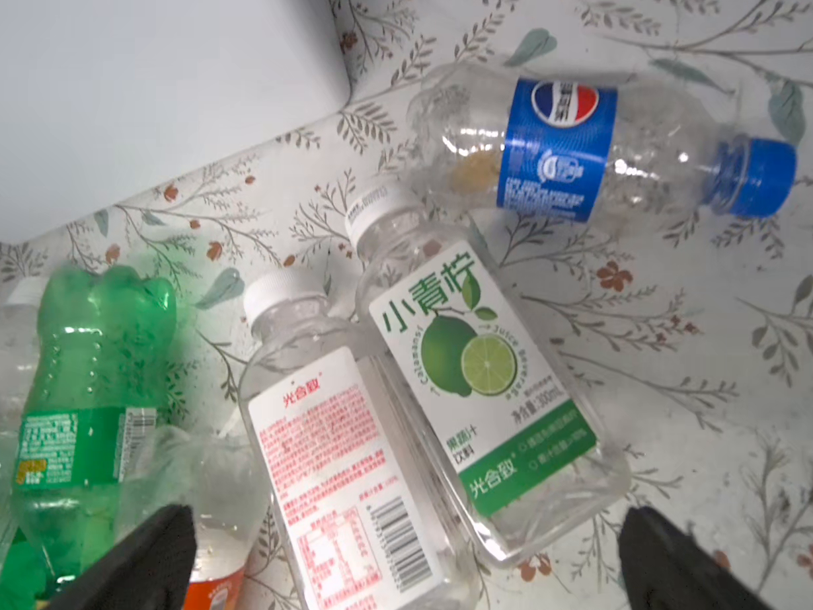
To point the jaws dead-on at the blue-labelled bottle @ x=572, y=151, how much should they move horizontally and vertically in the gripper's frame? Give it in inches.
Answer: 3 inches to the right and 2 inches up
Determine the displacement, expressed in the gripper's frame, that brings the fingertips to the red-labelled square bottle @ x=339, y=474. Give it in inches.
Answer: 1 inch to the left, 2 inches down and 3 inches forward
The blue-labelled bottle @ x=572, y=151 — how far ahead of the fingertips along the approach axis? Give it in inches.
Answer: 5 inches
